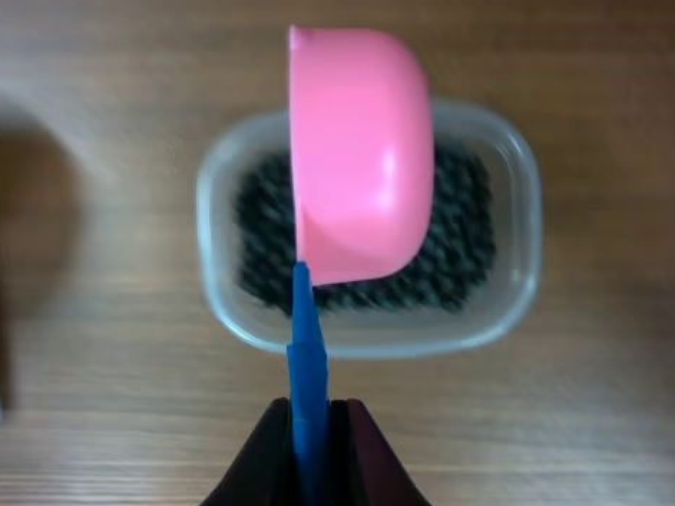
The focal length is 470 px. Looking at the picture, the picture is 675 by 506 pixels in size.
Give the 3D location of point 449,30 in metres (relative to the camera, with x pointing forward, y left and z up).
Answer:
(0.281, -0.067, 0.134)

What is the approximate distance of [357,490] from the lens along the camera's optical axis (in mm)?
62

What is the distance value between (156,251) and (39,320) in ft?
0.312

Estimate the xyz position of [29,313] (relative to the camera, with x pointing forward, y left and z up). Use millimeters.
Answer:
(302, 207, -40)

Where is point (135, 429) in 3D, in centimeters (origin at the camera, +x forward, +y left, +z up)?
(31.0, 13.7, -12.0)

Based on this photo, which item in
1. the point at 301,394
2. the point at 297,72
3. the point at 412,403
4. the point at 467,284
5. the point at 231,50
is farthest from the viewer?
the point at 412,403

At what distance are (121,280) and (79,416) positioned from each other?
101mm

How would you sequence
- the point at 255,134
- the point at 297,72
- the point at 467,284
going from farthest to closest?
the point at 467,284
the point at 255,134
the point at 297,72

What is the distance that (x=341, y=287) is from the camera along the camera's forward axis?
0.243 meters

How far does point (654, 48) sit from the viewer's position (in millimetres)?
280

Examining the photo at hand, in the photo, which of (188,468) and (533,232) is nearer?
(533,232)

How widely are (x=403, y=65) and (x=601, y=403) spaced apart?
0.890 ft

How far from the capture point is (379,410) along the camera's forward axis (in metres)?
0.305

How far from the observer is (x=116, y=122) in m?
0.289

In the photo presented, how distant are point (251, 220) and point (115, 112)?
0.128 metres

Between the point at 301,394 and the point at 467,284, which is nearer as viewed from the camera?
the point at 301,394

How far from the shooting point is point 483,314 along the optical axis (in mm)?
233

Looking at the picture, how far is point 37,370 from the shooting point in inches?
12.05

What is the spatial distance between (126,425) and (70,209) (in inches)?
5.86

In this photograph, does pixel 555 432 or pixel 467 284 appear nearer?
pixel 467 284

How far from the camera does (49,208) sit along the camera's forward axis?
0.967ft

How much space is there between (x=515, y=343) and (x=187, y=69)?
26.9cm

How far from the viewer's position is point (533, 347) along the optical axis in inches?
11.78
